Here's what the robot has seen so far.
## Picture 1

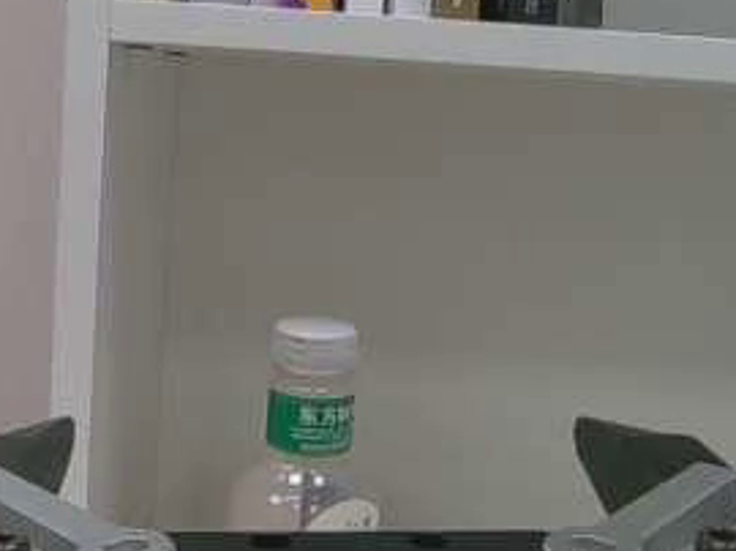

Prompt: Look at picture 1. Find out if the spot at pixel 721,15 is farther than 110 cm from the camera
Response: No

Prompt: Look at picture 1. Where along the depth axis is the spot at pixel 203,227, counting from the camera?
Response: 68.2 cm

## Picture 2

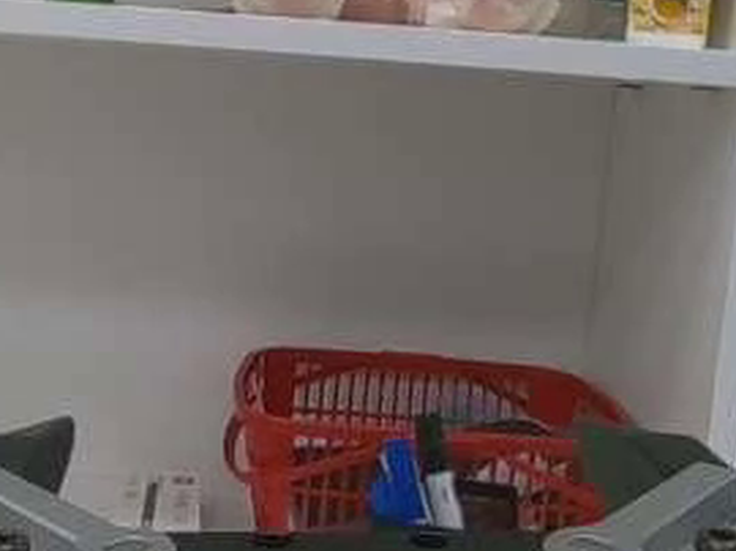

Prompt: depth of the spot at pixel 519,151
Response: 79.1 cm

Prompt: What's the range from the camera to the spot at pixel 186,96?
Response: 76.7 cm

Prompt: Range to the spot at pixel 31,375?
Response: 79.8 cm

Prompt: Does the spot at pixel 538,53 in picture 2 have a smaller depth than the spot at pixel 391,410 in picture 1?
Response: Yes

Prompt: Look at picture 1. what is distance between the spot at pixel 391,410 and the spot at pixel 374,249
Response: 10.6 cm

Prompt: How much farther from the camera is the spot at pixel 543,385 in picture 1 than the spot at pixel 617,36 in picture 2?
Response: 10.3 cm

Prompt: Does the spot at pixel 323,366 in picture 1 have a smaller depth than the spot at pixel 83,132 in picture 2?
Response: Yes

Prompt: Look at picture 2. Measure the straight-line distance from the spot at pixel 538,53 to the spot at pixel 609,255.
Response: 27.4 cm

